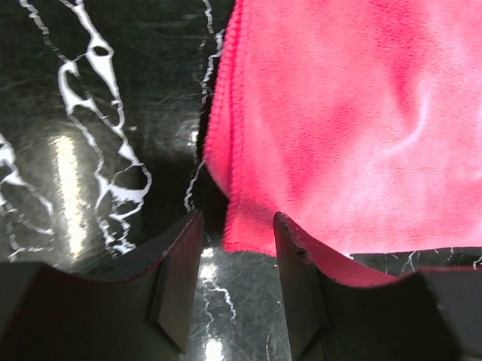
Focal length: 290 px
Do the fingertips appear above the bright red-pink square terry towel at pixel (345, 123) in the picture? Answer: No.
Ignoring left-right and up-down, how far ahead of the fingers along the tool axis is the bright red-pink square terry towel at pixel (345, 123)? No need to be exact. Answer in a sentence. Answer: Looking down the gripper's axis, the fingertips are behind the bright red-pink square terry towel by 5cm.
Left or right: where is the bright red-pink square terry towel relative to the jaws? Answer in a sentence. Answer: To center on the bright red-pink square terry towel, the arm must translate right.
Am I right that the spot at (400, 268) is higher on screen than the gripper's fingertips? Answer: No.
